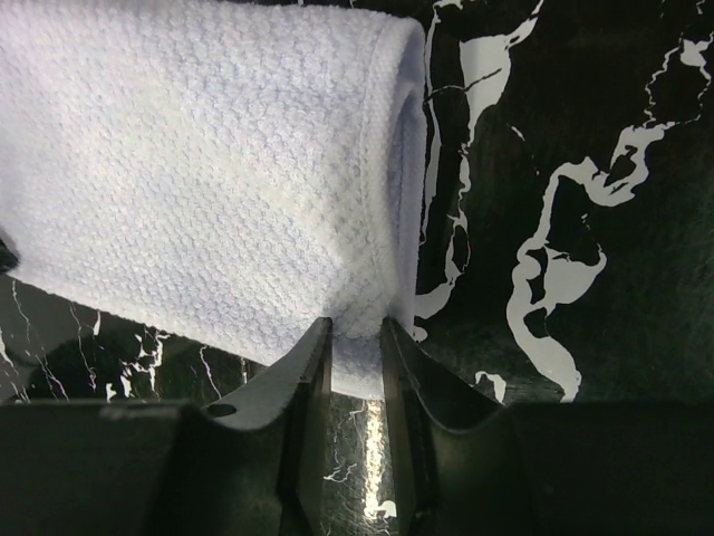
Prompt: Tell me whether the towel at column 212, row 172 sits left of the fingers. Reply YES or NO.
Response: YES

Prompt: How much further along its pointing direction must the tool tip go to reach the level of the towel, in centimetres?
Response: 3.6 centimeters

